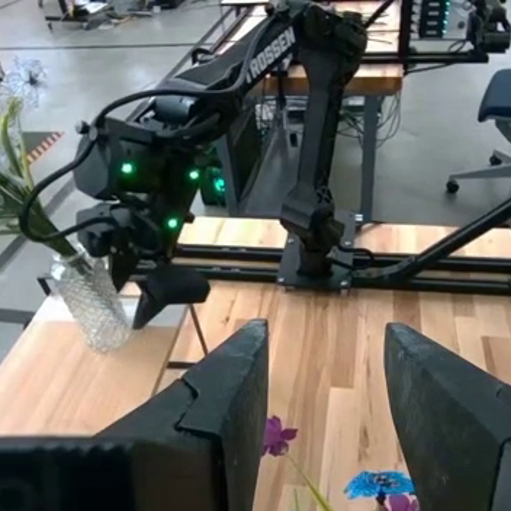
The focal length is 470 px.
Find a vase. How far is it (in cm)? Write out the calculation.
Location: (86, 289)
Opposite edges: (69, 310), (114, 290)
Size in pixels = sqrt((114 - 69)^2 + (310 - 290)^2) = 49 px
Physical size: about 5.2 cm
Depth = focal length * physical size / size in pixels = 470 * 5.2 / 49 = 49.9 cm
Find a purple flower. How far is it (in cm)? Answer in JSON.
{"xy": [279, 434], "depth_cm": 60.8}
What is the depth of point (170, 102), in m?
0.47
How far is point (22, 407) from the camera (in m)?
0.50
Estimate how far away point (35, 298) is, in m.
2.08
